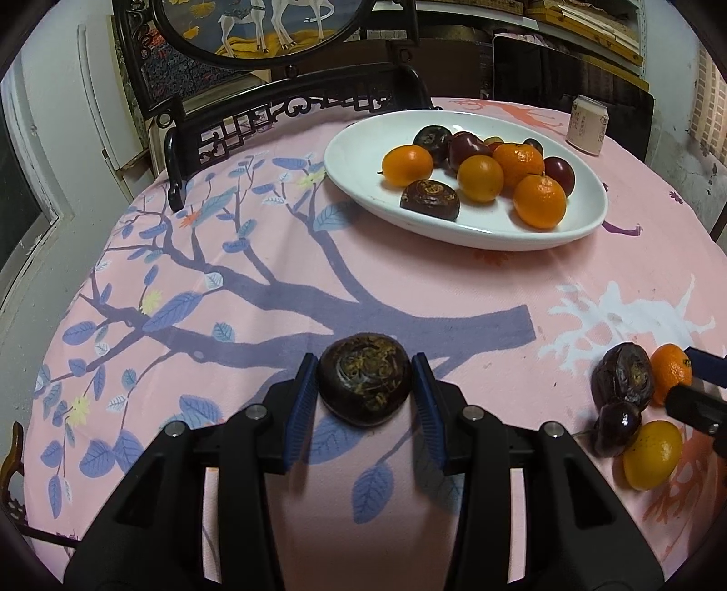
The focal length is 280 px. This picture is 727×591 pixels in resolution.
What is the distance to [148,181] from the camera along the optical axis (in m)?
1.01

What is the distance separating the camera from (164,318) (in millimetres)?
164

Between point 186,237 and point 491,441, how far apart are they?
0.28 metres

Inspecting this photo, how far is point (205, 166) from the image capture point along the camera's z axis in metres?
0.32

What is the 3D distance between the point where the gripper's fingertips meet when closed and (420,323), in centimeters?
3.7

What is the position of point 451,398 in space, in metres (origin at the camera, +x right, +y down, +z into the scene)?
(0.030, 0.038, 0.087)

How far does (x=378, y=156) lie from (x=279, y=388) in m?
0.24

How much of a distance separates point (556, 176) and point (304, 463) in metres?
0.26

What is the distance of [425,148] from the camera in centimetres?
22.7

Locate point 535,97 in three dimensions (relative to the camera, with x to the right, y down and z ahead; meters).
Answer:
(1.443, -1.597, 1.598)

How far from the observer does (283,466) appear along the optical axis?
0.207ft

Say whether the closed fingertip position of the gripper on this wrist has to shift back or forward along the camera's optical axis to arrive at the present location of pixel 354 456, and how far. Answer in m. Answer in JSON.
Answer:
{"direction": "back", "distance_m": 0.027}

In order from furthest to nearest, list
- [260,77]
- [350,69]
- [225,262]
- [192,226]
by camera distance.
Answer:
[260,77]
[350,69]
[192,226]
[225,262]

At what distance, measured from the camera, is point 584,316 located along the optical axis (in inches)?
5.20

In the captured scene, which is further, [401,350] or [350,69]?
[350,69]

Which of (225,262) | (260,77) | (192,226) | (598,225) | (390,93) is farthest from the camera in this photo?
(260,77)

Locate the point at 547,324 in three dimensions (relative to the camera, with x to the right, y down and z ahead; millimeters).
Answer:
(105, 21, 133)

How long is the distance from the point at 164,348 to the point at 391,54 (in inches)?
18.02

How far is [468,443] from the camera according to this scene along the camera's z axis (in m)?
0.07

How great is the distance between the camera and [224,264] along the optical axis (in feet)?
0.62

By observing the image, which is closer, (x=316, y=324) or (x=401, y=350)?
(x=401, y=350)

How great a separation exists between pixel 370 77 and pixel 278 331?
384mm

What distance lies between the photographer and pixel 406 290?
15.8cm

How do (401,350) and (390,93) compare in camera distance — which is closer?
(401,350)

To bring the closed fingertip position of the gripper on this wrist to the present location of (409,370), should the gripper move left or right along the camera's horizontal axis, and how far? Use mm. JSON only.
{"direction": "right", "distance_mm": 19}

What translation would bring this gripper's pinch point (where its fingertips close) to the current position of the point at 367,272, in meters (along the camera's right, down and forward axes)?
(0.003, -0.044, 0.039)

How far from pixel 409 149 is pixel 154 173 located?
1.39 m
